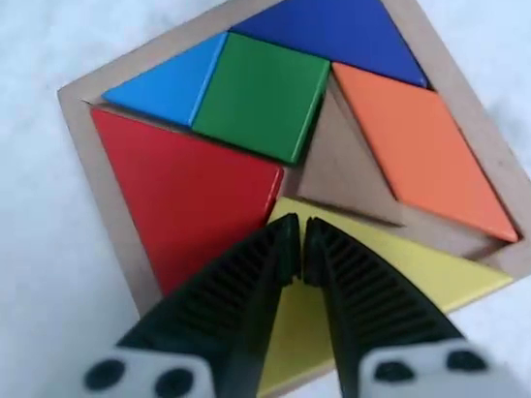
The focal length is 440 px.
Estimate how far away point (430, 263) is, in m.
0.130
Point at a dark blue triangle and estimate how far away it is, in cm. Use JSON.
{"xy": [334, 20], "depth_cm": 14.6}
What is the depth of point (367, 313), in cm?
9.2
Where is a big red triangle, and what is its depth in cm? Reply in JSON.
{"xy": [185, 196], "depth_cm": 14.2}
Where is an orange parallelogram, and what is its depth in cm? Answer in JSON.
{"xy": [417, 151], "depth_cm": 13.5}
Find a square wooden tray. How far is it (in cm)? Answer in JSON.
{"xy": [464, 118], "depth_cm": 14.0}
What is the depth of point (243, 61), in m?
0.147
